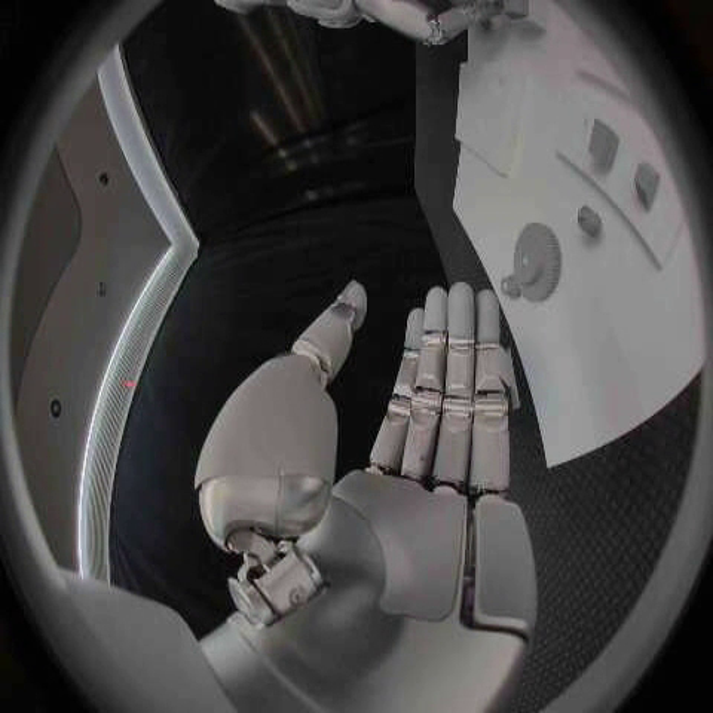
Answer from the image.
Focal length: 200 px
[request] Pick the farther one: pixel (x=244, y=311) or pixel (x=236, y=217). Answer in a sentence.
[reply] Between pixel (x=236, y=217) and pixel (x=244, y=311), the one that lies farther from the camera is pixel (x=236, y=217).
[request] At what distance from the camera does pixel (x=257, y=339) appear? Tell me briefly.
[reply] Pixel (x=257, y=339) lies at roughly 101.6 centimeters from the camera.
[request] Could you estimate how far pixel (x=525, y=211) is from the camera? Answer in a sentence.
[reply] From where the picture was taken, pixel (x=525, y=211) is about 14.4 centimeters away.
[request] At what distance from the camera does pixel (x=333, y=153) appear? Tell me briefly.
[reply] The camera depth at pixel (x=333, y=153) is 106.9 centimeters.
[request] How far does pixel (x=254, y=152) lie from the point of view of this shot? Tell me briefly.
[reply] Looking through the camera, pixel (x=254, y=152) is about 98.8 centimeters away.
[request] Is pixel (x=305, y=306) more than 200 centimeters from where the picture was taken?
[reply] no
